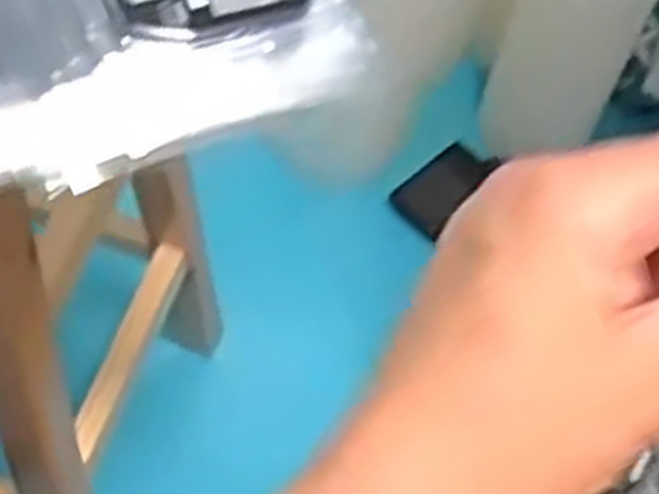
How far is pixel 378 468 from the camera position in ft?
0.894

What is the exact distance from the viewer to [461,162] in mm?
1244

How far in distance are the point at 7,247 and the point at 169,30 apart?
188 mm

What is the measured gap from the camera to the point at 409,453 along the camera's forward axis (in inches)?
10.71

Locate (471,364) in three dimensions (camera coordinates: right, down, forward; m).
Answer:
(0.031, 0.026, 0.271)

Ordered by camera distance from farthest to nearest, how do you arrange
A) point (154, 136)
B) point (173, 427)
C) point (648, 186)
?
point (173, 427)
point (154, 136)
point (648, 186)

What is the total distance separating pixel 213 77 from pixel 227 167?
0.652 metres

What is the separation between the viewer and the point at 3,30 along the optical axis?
1.598 ft

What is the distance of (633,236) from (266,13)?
0.239 m

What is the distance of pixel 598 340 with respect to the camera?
10.64 inches

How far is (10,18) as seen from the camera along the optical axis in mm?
486

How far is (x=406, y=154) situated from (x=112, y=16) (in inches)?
31.26

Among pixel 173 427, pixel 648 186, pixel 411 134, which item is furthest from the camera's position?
pixel 411 134

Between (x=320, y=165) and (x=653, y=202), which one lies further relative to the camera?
(x=320, y=165)

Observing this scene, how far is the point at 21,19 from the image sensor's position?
48.4 cm

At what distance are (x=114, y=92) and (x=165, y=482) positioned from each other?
0.663 meters

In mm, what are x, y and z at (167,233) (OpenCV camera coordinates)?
(-125, -10, 928)

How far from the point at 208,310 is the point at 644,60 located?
538mm

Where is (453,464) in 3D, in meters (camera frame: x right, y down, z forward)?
(0.027, 0.048, 0.272)

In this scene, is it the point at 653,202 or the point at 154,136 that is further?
the point at 154,136

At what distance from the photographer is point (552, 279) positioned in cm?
26.9

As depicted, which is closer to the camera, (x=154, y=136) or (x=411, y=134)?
(x=154, y=136)

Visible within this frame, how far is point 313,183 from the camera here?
1180 millimetres
